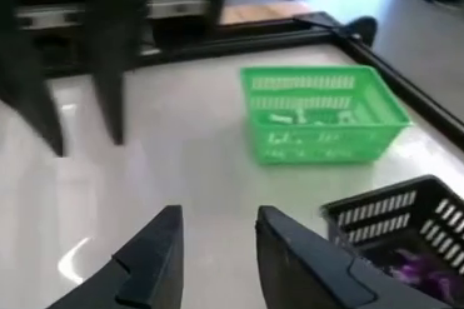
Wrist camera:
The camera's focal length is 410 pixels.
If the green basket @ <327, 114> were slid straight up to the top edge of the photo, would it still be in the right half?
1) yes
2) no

1

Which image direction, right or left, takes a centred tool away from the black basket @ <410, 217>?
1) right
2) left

2

